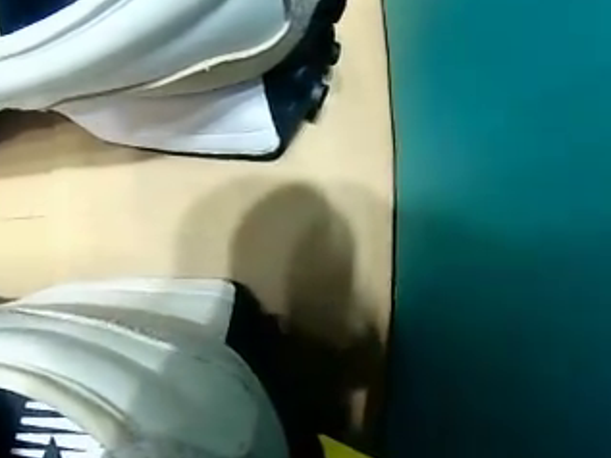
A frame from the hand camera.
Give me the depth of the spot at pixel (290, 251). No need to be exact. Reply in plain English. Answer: It's roughly 16 cm from the lens.
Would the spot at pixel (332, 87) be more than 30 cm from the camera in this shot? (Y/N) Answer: N
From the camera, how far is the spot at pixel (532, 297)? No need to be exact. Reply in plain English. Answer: I'd estimate 7 cm.
